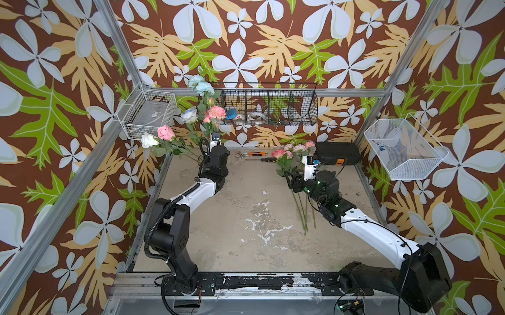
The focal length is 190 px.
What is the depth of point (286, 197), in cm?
101.4
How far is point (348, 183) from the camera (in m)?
1.065
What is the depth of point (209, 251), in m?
0.843
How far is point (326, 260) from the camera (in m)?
0.824
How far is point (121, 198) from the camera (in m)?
0.815
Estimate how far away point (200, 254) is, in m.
0.834
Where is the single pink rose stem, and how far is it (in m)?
(288, 148), 1.180 m
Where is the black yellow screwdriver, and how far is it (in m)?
(273, 159), 1.142 m
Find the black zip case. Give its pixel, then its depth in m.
(340, 153), 1.203 m
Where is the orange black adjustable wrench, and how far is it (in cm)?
(237, 153), 119.7 cm
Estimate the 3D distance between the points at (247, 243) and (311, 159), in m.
0.472
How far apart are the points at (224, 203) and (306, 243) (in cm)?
43.6
